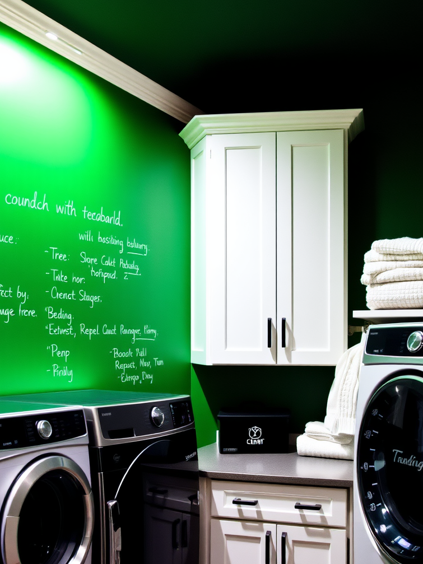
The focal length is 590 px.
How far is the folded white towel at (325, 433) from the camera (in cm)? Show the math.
Edges: (304, 428), (354, 436)
Physical size ≈ 23.4 cm
Apparent size = √((354 - 304)² + (436 - 428)²) = 51 px
Distance = focal length · physical size / apparent size = 590 · 23.4 / 51 = 270.7 cm
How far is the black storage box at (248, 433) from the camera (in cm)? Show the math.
Edges: (219, 430), (288, 430)
Physical size ≈ 34.3 cm
Apparent size = 288 - 219 = 69 px
Distance = focal length · physical size / apparent size = 590 · 34.3 / 69 = 293.3 cm
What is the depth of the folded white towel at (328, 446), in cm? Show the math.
Edges: (296, 443), (353, 450)
Physical size ≈ 27.4 cm
Apparent size = √((353 - 296)² + (450 - 443)²) = 57 px
Distance = focal length · physical size / apparent size = 590 · 27.4 / 57 = 283.6 cm
